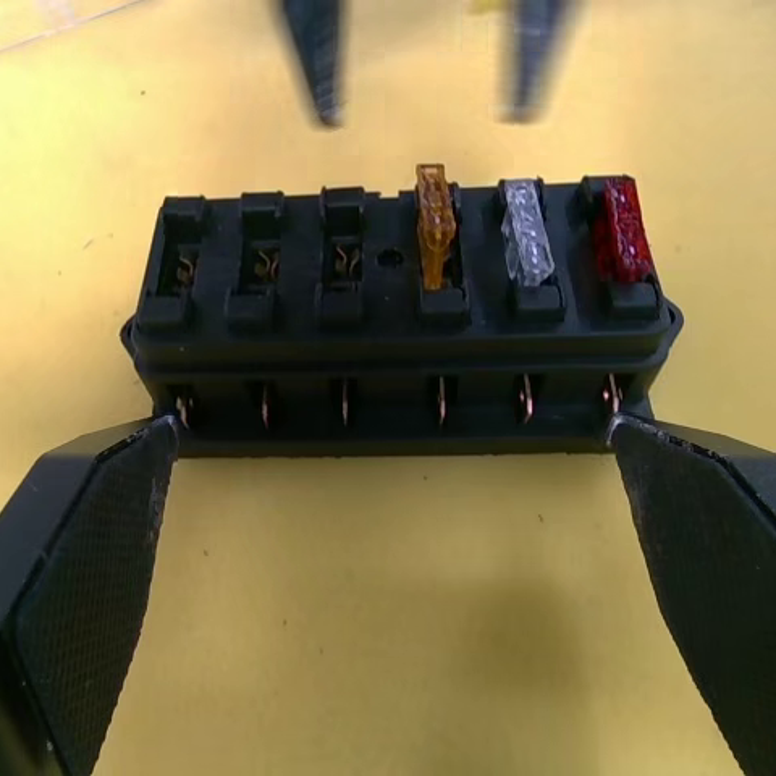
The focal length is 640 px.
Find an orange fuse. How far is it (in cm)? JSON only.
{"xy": [435, 225], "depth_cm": 10.4}
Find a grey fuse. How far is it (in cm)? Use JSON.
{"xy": [524, 236], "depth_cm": 10.5}
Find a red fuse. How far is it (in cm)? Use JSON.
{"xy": [619, 228], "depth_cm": 10.3}
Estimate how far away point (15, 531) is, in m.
0.064
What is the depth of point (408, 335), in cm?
10.4
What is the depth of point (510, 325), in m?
0.103
